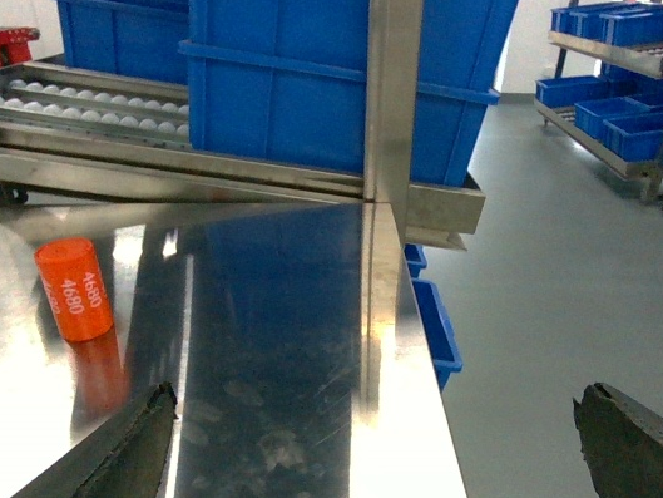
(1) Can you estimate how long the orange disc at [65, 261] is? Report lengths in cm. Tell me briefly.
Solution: Estimated 9.1 cm.
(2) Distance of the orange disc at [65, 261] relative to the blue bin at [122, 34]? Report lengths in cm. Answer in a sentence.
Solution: I get 95.0 cm.
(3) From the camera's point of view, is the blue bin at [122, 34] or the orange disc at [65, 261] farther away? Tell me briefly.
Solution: Probably the blue bin.
